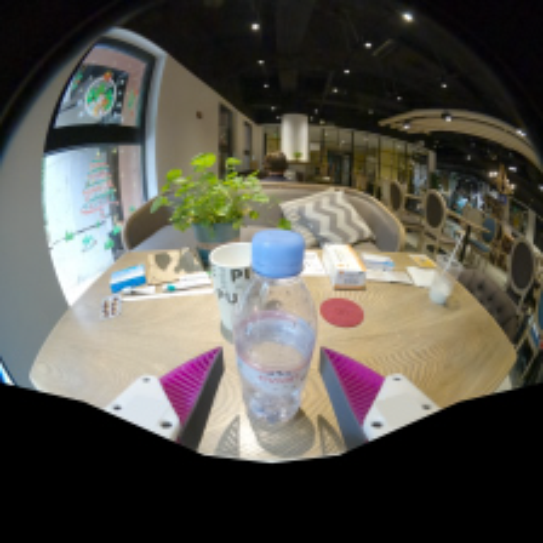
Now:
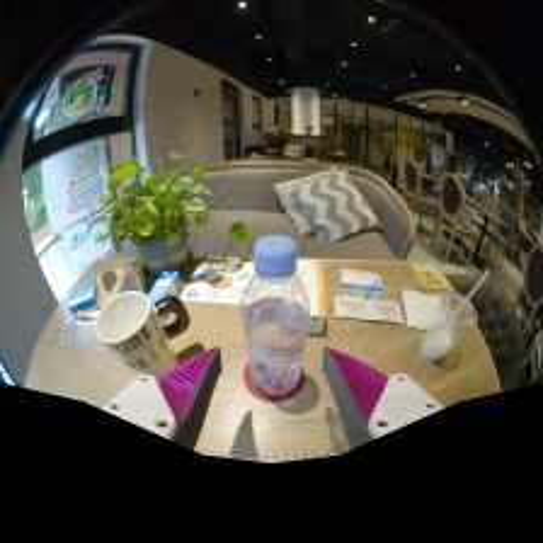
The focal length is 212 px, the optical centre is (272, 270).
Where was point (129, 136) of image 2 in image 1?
[139, 150]
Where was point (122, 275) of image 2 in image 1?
[177, 256]
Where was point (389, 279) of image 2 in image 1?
[394, 262]
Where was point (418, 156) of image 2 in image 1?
[400, 178]
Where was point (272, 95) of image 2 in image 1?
[262, 122]
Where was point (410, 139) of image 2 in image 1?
[393, 161]
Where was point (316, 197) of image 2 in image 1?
[319, 213]
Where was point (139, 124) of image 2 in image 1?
[150, 139]
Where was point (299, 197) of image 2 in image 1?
[304, 214]
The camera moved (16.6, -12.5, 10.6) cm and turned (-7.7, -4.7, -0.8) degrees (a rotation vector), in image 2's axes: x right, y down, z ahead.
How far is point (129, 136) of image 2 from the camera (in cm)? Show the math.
Same point in image 1: (139, 150)
Lens distortion: too large to triangulate
Estimated depth ≈ 117.9 cm
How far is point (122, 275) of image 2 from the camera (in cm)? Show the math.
Same point in image 1: (177, 256)
Lens distortion: too large to triangulate
Estimated depth ≈ 43.3 cm
